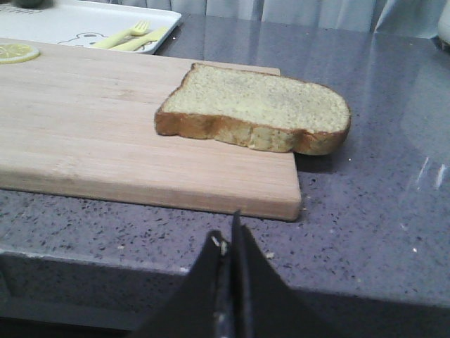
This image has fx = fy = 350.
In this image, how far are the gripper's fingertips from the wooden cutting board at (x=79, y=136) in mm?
about 167 mm
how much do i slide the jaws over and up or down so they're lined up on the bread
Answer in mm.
right by 18 mm; up by 16 mm
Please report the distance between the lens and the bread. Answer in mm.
about 259 mm
